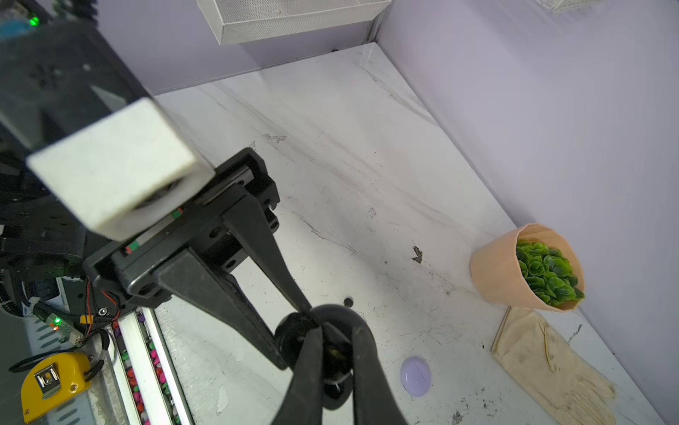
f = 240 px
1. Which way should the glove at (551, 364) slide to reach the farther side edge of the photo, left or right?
left
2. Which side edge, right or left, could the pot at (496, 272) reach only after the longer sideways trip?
left
